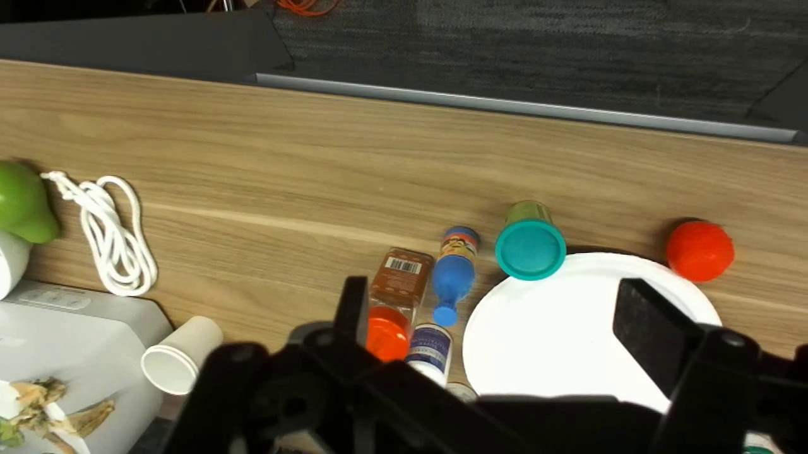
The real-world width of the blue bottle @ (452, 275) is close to 1.3 in.
